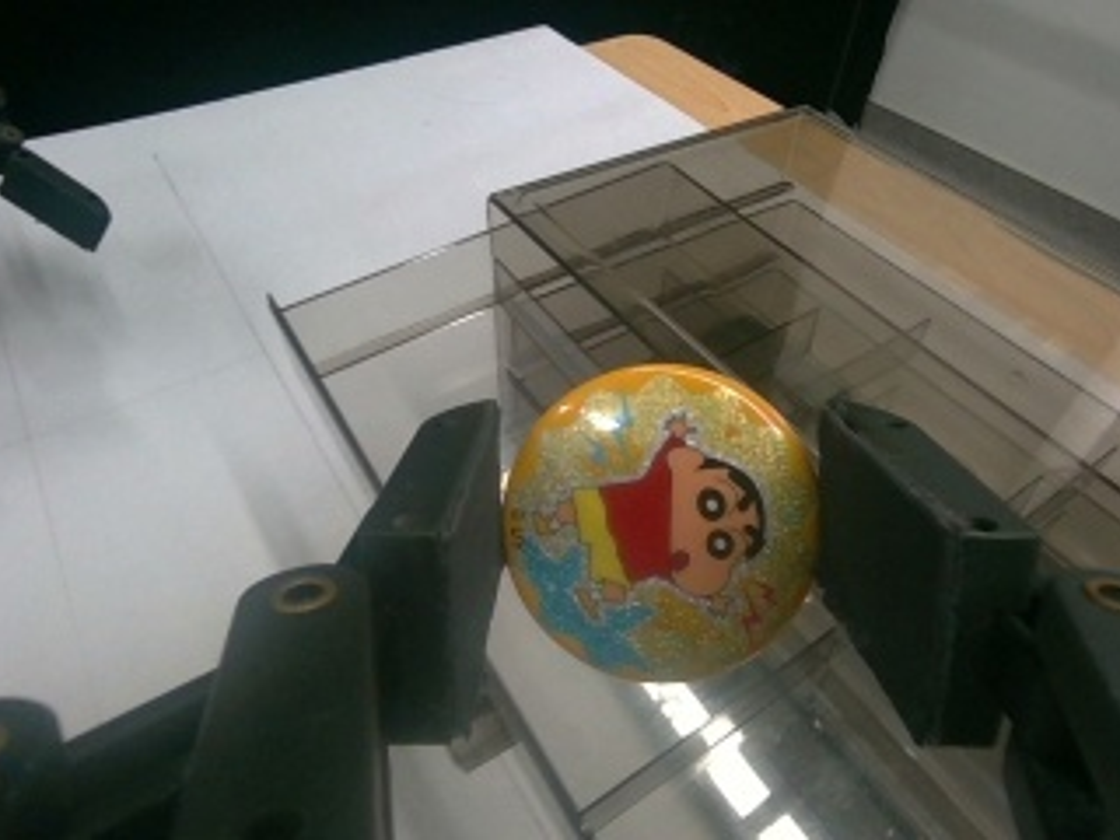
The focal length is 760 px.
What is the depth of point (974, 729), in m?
0.072
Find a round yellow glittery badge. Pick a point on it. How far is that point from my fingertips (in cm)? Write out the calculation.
Where the fingertips would meet: at (653, 463), depth ≈ 11.2 cm
Round yellow glittery badge: at (659, 509), depth ≈ 8.5 cm
Forward = object depth - fingertip depth = 8.5 - 11.2 = -2.7 cm
Right of the fingertips ≈ -0.1 cm
Down from the fingertips ≈ 0.4 cm
Straight-line distance = sqrt(forward^2 + right^2 + down^2) = sqrt((-2.7)^2 + (-0.1)^2 + 0.4^2) = 2.7 cm
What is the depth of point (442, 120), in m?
0.468
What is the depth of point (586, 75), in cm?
52.0
